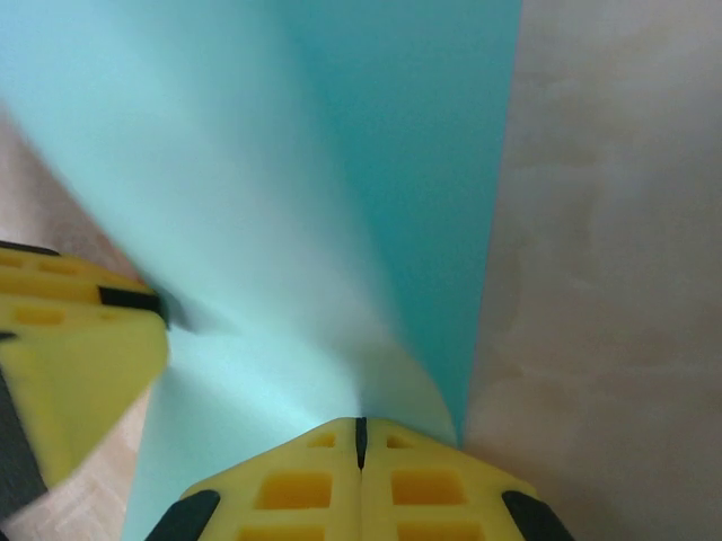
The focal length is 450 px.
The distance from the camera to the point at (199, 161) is 4.1 inches.
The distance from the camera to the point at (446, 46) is 2.6 inches.
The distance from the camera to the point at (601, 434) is 2.6 inches.
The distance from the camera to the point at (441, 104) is 2.7 inches.
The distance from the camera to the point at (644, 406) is 2.4 inches.
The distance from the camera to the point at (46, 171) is 6.1 inches.
